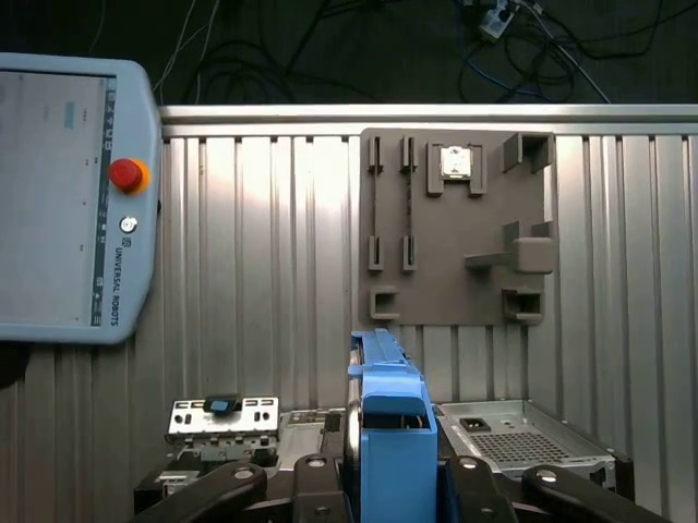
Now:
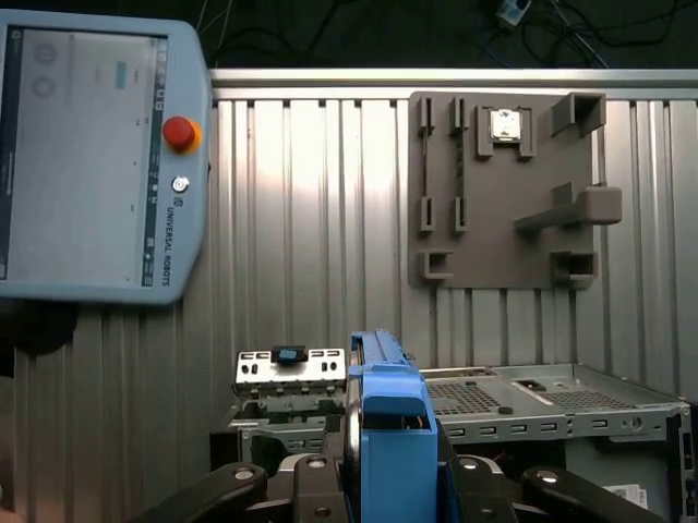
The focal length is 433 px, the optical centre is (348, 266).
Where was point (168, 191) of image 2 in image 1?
[116, 231]
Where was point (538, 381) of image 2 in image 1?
[485, 420]
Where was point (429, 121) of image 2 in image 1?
[377, 160]
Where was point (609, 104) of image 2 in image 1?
[561, 139]
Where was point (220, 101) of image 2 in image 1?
[172, 138]
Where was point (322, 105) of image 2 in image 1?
[274, 141]
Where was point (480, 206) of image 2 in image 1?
[431, 243]
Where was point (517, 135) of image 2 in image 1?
[467, 172]
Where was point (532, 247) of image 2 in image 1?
[483, 284]
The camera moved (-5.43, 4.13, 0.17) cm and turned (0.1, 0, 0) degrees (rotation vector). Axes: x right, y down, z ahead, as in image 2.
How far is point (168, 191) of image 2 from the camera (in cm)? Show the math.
In image 1: (116, 231)
Lens distortion: small
Corrected for the turn = (116, 231) rotated by (-0.1, 0, 0) degrees = (116, 232)
Parallax in x = 116 - 168 = -52 px
Pixels from centre = 116 - 348 = -232 px
Depth = (focal length × move right - pixels from centre × move ahead) / parallax = (433 × (-5.43) - (-232) × 0.17) / (-52) = (-2351.19 - (-39.44)) / (-52) = -2311.75 / (-52) = 44.5 cm
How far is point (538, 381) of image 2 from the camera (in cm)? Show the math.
In image 1: (485, 420)
Lens distortion: small
Corrected for the turn = (485, 420) rotated by (-0.1, 0, 0) degrees = (485, 421)
Parallax in x = 485 - 538 = -53 px
Pixels from centre = 485 - 348 = 137 px
Depth = (focal length × move right - pixels from centre × move ahead) / parallax = (433 × (-5.43) - 137 × 0.17) / (-53) = (-2351.19 - 23.29) / (-53) = -2374.48 / (-53) = 44.8 cm
